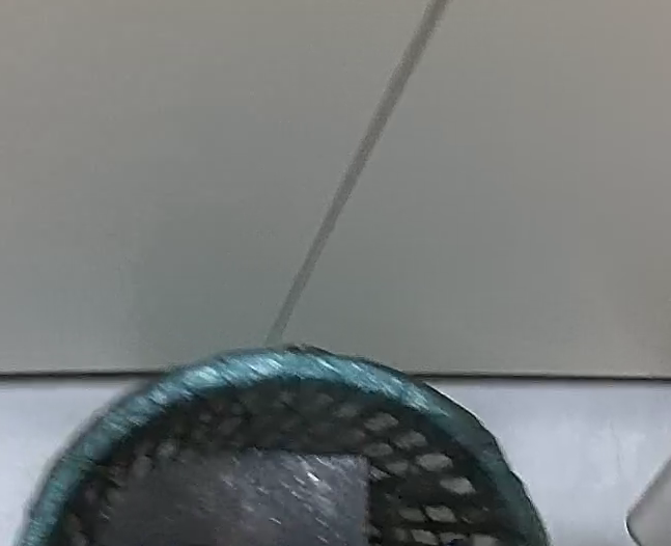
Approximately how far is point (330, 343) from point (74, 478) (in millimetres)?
208

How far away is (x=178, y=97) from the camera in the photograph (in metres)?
0.209

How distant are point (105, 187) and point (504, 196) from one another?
0.564ft

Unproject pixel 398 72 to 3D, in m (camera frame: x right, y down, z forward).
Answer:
(0.022, -0.069, 0.210)

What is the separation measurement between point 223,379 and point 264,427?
0.067 meters

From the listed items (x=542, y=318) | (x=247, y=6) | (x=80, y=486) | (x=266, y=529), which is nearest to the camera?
(x=247, y=6)

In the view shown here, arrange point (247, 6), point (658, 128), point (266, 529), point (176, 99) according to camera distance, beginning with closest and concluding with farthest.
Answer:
1. point (247, 6)
2. point (176, 99)
3. point (658, 128)
4. point (266, 529)

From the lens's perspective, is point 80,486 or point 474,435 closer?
point 80,486

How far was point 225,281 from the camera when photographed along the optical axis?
33.7 centimetres

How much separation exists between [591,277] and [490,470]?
0.440 ft

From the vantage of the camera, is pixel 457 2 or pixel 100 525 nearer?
pixel 457 2

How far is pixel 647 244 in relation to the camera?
0.329 m

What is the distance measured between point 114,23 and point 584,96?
0.536 feet

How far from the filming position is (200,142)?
0.765 feet

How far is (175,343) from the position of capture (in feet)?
1.332

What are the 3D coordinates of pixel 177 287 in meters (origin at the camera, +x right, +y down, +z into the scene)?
(-0.084, 0.006, 0.337)

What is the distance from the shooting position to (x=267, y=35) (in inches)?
7.49

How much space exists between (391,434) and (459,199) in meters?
0.140

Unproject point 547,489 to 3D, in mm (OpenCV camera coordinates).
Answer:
(222, 212, 604)

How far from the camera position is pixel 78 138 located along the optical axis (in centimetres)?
21.9

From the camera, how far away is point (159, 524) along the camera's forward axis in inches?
14.28

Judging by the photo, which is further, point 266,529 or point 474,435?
point 266,529

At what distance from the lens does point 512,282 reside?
36.7cm
